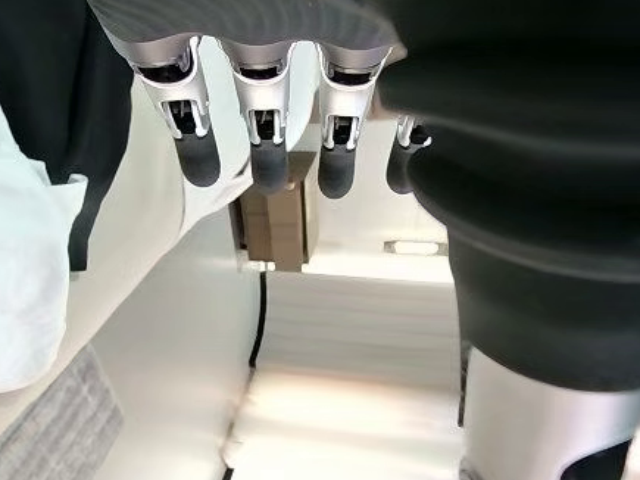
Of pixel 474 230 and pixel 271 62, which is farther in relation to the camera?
pixel 271 62

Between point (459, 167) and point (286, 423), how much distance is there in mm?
2412

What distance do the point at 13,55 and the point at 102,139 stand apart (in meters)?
0.09

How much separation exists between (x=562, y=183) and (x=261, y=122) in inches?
4.21

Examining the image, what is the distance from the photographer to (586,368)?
0.285 feet

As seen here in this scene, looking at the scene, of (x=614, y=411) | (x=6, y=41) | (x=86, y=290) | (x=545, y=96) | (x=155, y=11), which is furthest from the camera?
(x=86, y=290)

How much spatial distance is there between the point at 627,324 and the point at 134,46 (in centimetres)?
9.9

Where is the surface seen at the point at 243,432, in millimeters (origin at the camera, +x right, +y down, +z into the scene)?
(-389, 978, 2222)

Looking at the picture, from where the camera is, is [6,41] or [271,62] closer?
[271,62]

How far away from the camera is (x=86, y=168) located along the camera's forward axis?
0.33 meters

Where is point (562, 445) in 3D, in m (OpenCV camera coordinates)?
(0.058, 0.049, 0.108)

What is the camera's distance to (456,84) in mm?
60

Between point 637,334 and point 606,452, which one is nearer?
point 637,334

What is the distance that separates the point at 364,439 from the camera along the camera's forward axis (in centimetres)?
221.4

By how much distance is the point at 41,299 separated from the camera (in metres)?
0.30

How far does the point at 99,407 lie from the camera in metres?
1.15

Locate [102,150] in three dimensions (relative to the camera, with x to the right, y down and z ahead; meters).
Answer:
(-0.166, -0.067, 0.349)

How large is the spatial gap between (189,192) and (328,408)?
1988mm

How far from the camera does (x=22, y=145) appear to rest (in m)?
0.28

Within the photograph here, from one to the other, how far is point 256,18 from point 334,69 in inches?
2.63

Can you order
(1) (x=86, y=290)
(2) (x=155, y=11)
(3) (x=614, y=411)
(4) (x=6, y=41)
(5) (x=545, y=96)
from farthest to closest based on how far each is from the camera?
(1) (x=86, y=290) → (4) (x=6, y=41) → (3) (x=614, y=411) → (2) (x=155, y=11) → (5) (x=545, y=96)

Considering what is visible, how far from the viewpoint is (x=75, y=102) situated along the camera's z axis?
31.0cm

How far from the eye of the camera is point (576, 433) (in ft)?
0.34
